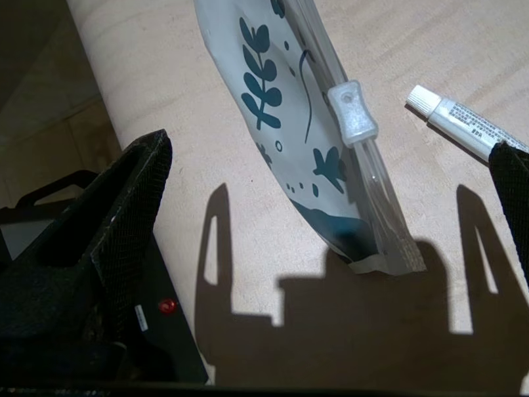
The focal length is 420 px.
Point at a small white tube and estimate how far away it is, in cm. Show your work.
Pixel: (486, 134)
Edges: (480, 161), (500, 128)
Span in pixels = √((500 - 480)² + (161 - 128)²) = 39 px
Physical span ≈ 1.6 cm
Depth = focal length · physical span / span in pixels = 420 · 1.6 / 39 = 17.2 cm
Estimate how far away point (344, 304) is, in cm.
17.1
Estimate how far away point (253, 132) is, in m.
0.19
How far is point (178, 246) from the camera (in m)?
0.19
